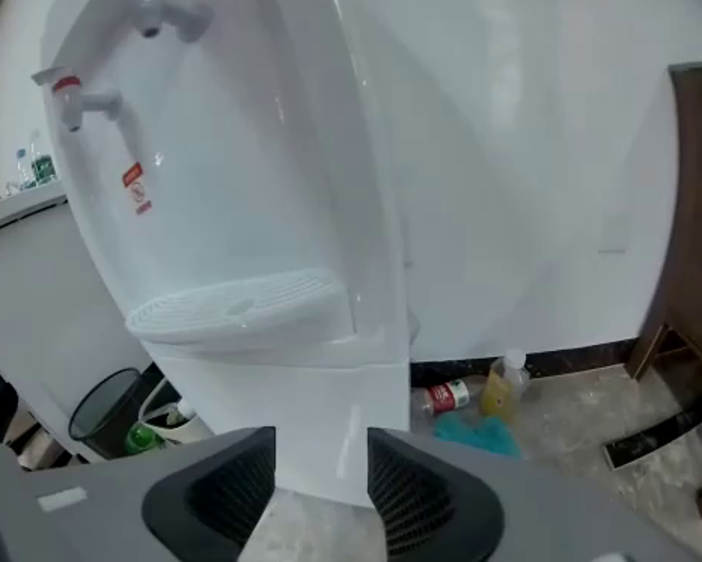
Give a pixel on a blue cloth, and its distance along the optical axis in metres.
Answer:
[487, 437], 0.340 metres

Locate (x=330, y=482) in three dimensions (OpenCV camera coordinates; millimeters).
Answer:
(-22, 285, 249)

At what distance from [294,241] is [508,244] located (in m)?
0.374

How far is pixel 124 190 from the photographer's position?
0.144 meters

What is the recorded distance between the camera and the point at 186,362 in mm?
187

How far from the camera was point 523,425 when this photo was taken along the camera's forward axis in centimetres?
36.9

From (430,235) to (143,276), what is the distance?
39.3cm

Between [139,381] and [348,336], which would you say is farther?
[139,381]

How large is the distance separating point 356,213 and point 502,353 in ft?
1.723

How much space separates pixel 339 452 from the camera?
20.0cm

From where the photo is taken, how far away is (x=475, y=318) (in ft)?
1.405

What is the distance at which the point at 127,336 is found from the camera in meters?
0.473

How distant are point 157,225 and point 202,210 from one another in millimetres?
57

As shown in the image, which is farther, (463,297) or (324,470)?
(463,297)

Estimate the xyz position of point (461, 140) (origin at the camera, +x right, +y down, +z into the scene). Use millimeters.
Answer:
(163, -206, 303)

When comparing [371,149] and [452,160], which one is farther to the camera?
[452,160]

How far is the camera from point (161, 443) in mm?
352

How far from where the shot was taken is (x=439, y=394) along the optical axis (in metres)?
0.455
